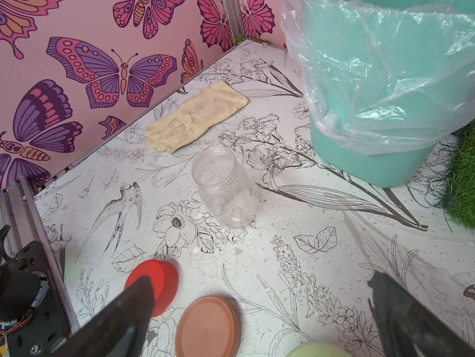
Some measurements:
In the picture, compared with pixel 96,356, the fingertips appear higher.
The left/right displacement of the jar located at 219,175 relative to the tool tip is 58 millimetres left.
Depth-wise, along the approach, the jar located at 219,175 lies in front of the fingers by 193 millimetres.
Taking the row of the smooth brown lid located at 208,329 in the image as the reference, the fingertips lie above it.
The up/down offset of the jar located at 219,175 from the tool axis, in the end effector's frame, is 59 millimetres down.
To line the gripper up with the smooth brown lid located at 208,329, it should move 70 millimetres left and 221 millimetres down.
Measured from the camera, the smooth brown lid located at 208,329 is 287 millimetres away.
